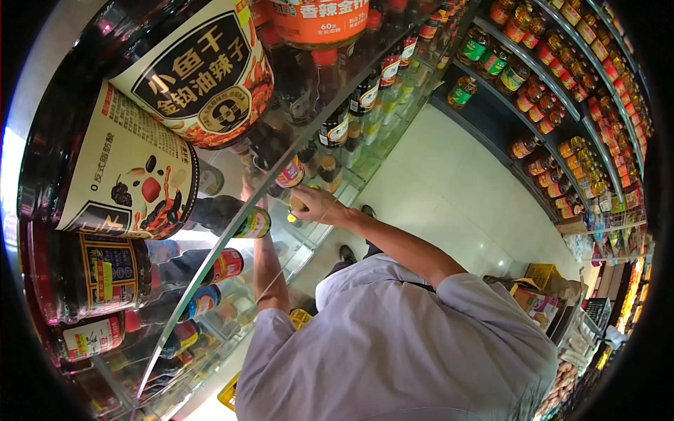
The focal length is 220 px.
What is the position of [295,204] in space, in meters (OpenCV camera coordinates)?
(-0.082, 0.036, 0.487)

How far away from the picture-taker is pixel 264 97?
0.097m

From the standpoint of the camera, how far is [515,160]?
4.138 feet

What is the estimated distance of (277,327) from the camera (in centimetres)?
31.0

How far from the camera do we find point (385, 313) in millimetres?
298

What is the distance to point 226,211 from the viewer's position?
0.286 metres

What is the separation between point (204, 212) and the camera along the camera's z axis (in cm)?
27.6

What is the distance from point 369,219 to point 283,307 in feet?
0.833

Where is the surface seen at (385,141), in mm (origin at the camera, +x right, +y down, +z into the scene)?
(268, -239, 1045)

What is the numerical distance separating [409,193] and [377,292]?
1122 millimetres

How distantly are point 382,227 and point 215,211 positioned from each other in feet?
1.008

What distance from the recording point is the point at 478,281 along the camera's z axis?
0.255 meters

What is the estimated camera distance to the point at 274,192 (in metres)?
0.553

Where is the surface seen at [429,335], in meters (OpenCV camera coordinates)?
(0.119, 0.178, 0.198)

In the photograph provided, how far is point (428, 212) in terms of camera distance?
52.79 inches

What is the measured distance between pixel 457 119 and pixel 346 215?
1498mm
